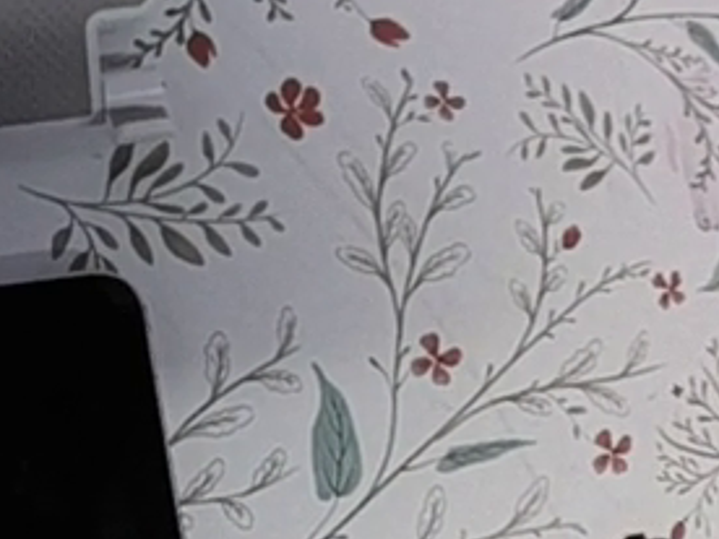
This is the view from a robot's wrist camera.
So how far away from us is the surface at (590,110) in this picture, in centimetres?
About 27.4 cm.
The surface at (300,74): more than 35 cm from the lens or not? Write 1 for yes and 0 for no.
0
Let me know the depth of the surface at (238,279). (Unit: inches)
About 9.0 in.
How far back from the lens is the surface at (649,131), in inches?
About 11.0 in.
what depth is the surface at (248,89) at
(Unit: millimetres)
About 240 mm.
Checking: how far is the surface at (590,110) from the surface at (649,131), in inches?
About 0.9 in.
